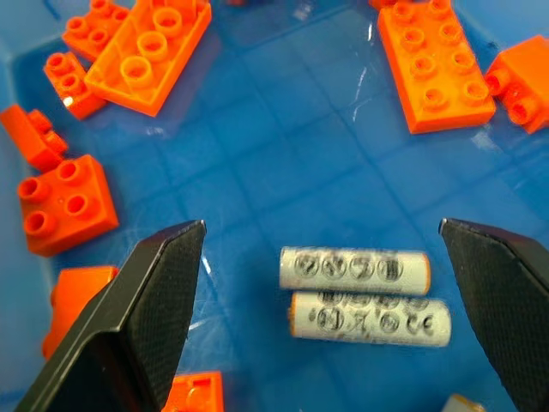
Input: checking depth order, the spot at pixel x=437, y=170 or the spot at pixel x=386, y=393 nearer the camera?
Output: the spot at pixel x=386, y=393
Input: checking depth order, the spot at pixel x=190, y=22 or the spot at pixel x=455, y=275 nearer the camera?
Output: the spot at pixel x=455, y=275
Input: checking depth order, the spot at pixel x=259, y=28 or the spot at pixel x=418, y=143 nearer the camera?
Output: the spot at pixel x=418, y=143
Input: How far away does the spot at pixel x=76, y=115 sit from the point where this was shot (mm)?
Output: 149 millimetres
